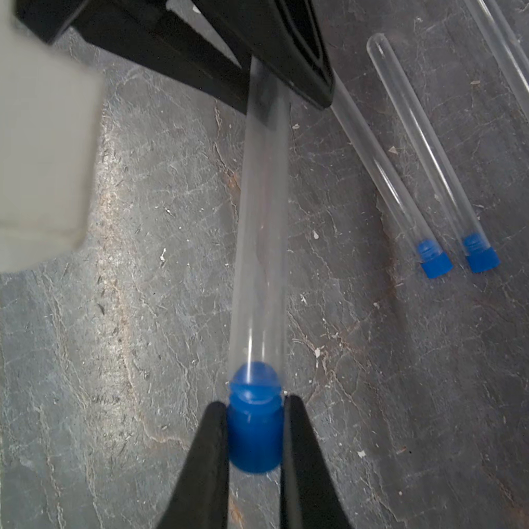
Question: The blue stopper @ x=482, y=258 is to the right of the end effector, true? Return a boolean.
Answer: True

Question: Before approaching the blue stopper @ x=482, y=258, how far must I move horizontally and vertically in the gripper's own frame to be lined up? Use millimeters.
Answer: right 147, then down 24

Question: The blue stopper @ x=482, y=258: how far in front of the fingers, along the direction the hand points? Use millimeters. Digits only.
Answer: 128

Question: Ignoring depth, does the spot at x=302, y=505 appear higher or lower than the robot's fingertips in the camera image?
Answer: Lower

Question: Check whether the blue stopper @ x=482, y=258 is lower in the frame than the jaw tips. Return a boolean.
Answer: False

